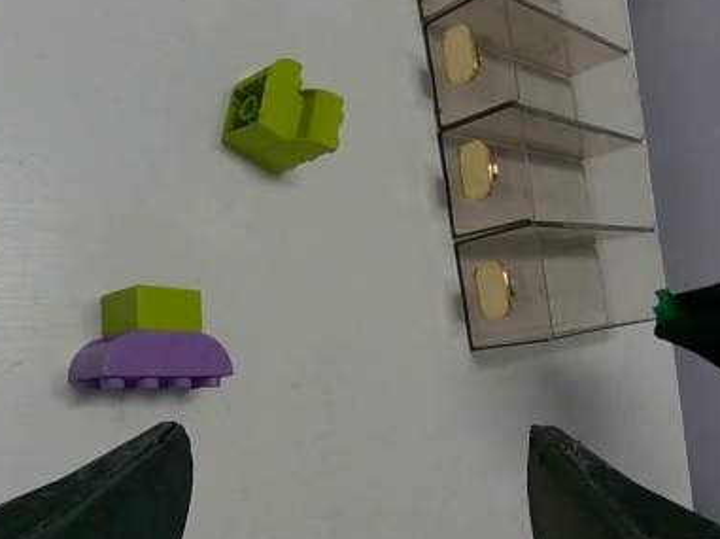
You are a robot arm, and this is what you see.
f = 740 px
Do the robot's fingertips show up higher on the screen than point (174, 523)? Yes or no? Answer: Yes
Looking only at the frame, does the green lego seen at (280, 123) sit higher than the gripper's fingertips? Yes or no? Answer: Yes
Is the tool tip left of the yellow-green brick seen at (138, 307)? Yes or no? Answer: No
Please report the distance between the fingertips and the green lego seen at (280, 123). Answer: About 267 millimeters
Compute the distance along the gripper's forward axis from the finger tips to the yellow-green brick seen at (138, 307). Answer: About 129 millimeters
